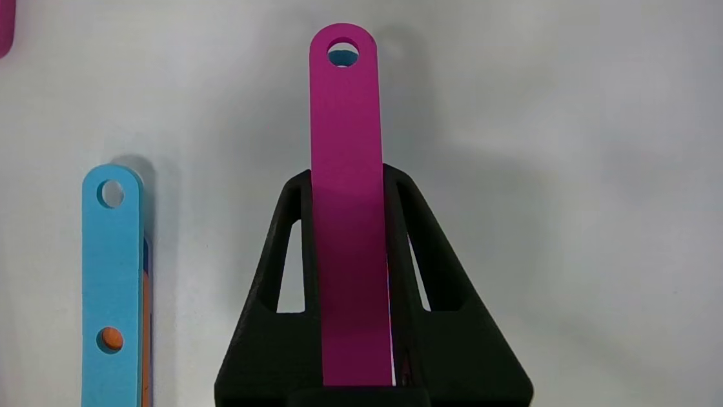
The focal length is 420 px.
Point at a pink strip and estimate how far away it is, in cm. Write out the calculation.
Pixel: (346, 133)
Endpoints: (313, 207), (383, 203)
Size in the image = sqrt((383 - 313)**2 + (207 - 203)**2) = 70 px
Real size ~ 2.0 cm
Depth = focal length * real size / size in the image = 420 * 2.0 / 70 = 12.0 cm
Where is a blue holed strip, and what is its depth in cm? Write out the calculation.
Pixel: (111, 225)
Endpoints: (82, 293), (142, 293)
Size in the image = 142 - 82 = 60 px
Real size ~ 2.1 cm
Depth = focal length * real size / size in the image = 420 * 2.1 / 60 = 14.7 cm
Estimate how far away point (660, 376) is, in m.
0.14
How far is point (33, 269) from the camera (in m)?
0.15
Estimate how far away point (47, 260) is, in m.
0.15
